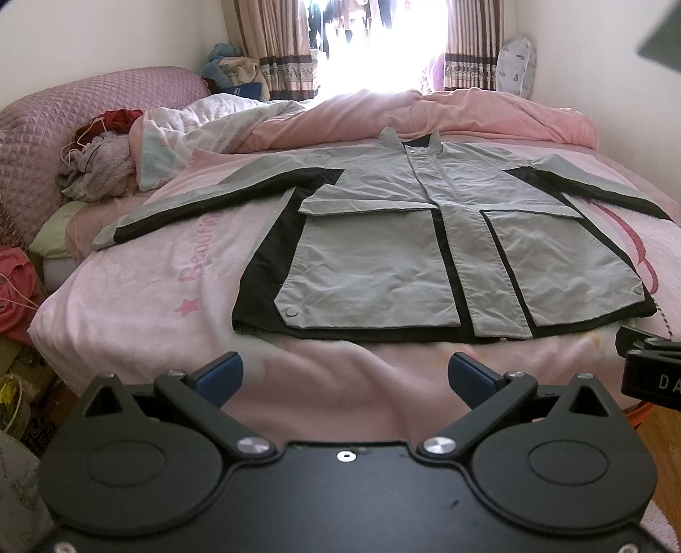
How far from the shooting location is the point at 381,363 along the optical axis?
10.42 inches

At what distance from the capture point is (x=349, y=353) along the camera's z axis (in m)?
0.273

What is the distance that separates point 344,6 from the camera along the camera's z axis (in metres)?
2.308

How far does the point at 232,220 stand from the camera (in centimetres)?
53.3

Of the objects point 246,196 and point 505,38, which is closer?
point 246,196

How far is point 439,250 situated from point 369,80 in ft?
10.549

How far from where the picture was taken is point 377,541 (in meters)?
0.035

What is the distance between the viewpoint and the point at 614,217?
1.426 ft

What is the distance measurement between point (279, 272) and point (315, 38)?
11.098ft

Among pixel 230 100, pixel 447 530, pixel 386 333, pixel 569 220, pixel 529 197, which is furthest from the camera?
pixel 230 100

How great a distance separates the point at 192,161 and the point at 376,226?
0.704 metres

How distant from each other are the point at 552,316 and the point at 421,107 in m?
0.964

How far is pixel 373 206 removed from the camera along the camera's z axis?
1.553 feet

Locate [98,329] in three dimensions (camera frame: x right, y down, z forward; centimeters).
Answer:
(-33.0, 7.3, 31.4)

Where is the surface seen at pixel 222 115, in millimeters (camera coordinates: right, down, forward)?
(-663, -833, 1414)

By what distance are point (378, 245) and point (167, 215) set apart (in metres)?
0.428

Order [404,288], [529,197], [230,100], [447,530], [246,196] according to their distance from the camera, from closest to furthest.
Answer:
[447,530] → [404,288] → [529,197] → [246,196] → [230,100]

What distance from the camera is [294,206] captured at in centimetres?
52.8

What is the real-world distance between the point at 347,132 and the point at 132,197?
72.5 centimetres

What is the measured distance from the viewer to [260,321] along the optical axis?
310 mm

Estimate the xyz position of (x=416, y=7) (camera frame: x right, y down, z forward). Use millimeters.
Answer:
(687, -2716, 2281)

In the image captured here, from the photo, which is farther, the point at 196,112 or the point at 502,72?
the point at 502,72

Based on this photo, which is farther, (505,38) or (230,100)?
(505,38)
